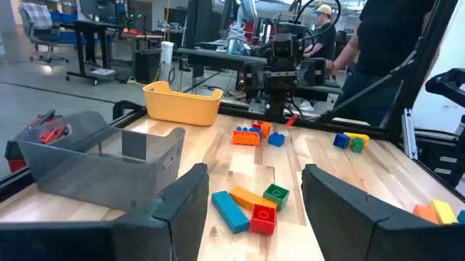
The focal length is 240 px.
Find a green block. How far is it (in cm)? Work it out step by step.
Position in the image: (277, 194)
Endpoints: (268, 187), (285, 202)
Size in the image = sqrt((285 - 268)^2 + (202 - 187)^2) = 23 px
Physical size: about 3.5 cm
Depth = focal length * physical size / size in the image = 240 * 3.5 / 23 = 36.5 cm
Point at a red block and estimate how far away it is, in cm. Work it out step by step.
Position in the image: (264, 213)
Endpoints: (260, 232), (266, 206)
Size in the image = sqrt((266 - 260)^2 + (232 - 206)^2) = 27 px
Physical size: about 3.5 cm
Depth = focal length * physical size / size in the image = 240 * 3.5 / 27 = 31.1 cm
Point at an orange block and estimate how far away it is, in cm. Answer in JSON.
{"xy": [423, 211], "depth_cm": 38.3}
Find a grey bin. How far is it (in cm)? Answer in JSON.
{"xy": [109, 165], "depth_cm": 28.3}
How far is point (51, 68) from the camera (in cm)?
459.4
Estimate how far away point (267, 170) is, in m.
0.467
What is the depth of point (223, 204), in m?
0.337
